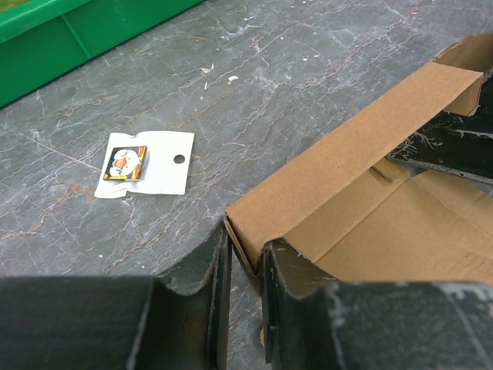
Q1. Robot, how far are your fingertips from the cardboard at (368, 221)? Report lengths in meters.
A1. 0.088 m.

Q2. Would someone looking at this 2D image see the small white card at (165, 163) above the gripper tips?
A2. Yes.

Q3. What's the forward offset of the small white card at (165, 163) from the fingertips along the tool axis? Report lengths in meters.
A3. 0.066 m.

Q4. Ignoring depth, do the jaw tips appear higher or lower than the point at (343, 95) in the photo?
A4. Lower.

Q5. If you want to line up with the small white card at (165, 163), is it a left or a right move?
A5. Left.

